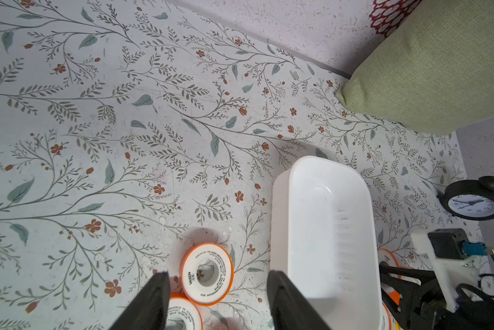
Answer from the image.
the roll located at (207, 264) width ... 0.070 metres
more remote of the white storage box and the roll located at (207, 264) ... the white storage box
